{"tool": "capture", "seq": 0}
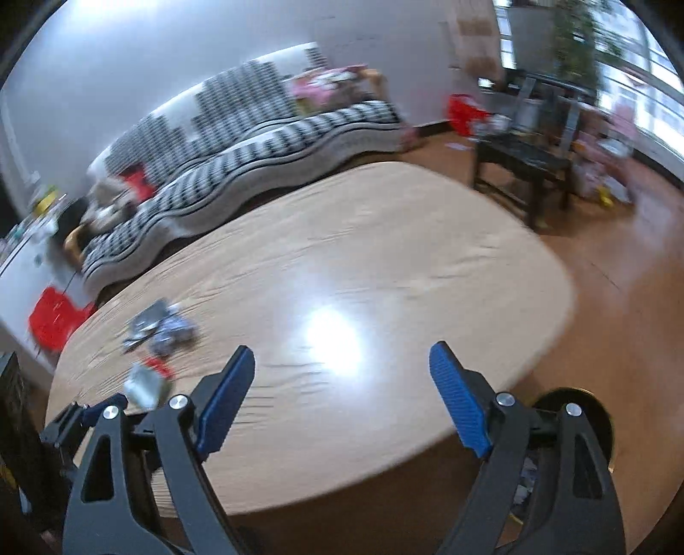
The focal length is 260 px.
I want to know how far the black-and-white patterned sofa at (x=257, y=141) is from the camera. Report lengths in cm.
95.5 cm.
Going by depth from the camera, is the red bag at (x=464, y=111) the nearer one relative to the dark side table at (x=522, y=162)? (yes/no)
No.
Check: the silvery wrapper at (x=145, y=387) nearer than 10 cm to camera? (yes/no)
No.
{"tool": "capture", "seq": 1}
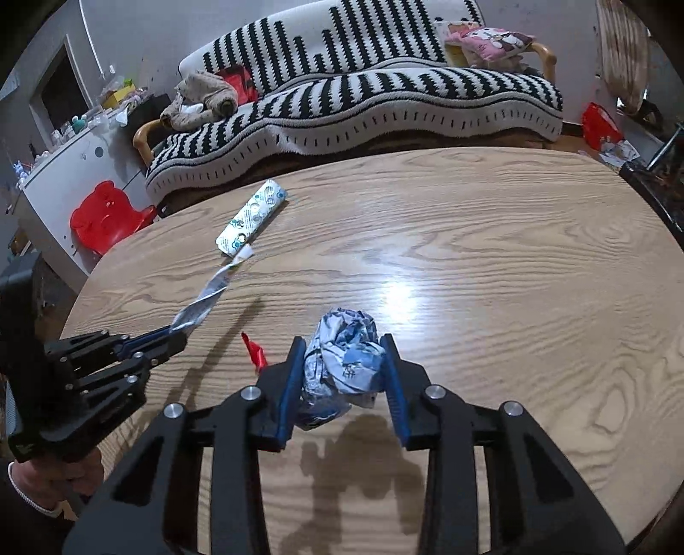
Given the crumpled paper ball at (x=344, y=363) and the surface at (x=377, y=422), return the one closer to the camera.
The crumpled paper ball at (x=344, y=363).
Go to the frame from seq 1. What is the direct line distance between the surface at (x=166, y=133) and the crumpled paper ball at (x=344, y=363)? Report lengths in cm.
129.5 cm.
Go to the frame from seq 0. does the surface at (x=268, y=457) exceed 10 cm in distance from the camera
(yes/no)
Yes.
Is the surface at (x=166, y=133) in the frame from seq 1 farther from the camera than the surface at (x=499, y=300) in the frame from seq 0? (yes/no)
Yes.
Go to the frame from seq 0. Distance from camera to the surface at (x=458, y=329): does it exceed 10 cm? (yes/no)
Yes.
